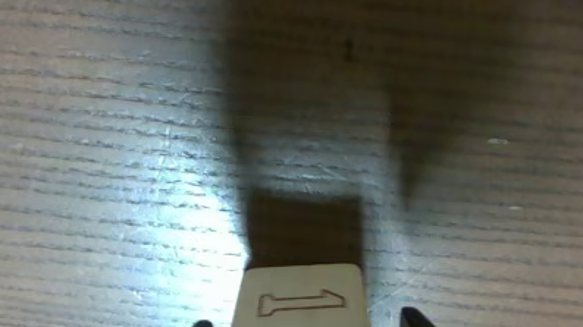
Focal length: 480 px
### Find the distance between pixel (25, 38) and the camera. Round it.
4 in.

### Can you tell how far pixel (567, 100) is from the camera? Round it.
4 in.

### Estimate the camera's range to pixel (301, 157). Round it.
4 in.

